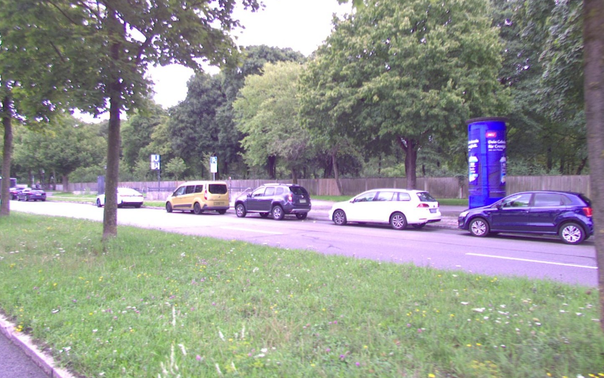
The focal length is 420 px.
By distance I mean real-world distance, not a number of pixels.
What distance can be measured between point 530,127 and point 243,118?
1071 inches

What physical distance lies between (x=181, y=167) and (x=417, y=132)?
4278 centimetres

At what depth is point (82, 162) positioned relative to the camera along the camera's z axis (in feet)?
195

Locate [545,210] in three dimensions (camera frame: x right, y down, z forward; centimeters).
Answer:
(685, 58, 1152)

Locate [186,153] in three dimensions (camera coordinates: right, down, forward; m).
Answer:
(-17.04, -5.10, 62.01)

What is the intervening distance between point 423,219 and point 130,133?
238ft

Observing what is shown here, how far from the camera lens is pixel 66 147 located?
5909cm

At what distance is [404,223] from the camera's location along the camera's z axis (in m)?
14.5

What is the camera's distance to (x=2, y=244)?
9.03 metres

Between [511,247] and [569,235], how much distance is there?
203 cm

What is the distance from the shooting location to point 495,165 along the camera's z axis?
15.5m

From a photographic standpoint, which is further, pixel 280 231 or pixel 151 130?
pixel 151 130

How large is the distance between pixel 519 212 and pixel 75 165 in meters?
62.0

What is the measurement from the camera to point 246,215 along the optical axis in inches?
816

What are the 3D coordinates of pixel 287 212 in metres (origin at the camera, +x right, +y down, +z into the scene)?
(-0.64, 1.04, 18.79)

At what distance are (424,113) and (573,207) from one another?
940cm

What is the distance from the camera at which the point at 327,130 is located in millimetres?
22075

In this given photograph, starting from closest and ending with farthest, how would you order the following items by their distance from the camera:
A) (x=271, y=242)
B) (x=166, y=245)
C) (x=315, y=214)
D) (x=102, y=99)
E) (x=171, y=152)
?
(x=102, y=99)
(x=166, y=245)
(x=271, y=242)
(x=315, y=214)
(x=171, y=152)

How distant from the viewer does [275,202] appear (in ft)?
62.8

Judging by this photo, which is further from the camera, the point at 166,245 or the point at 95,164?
the point at 95,164

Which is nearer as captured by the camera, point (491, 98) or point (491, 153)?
point (491, 153)

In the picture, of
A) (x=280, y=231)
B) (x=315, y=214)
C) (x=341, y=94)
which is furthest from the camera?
(x=315, y=214)

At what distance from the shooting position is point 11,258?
7.41 m
